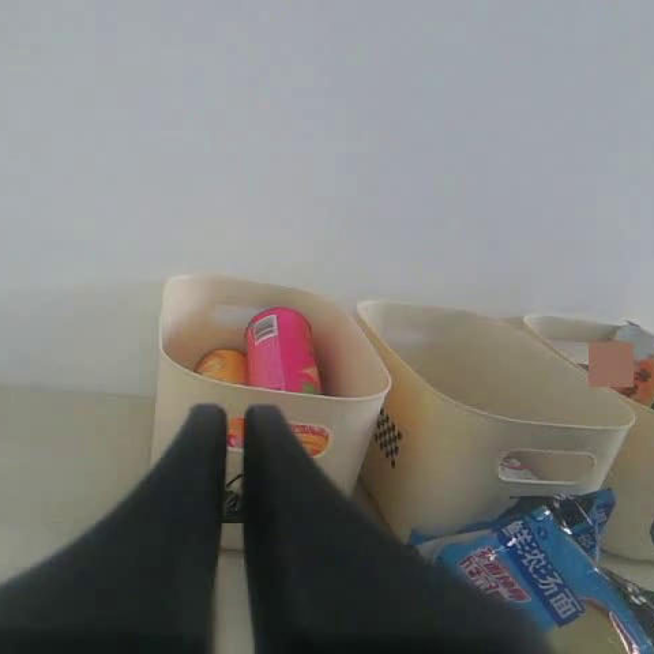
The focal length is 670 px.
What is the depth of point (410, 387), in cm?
53.3
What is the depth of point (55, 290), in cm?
66.4
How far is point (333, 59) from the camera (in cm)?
59.8
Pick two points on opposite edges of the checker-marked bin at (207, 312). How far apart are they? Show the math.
Real span: about 15.8 cm
Opposite edges: (160, 364), (382, 400)
Apparent span = sqrt((382 - 160)^2 + (400 - 364)^2) = 225 px
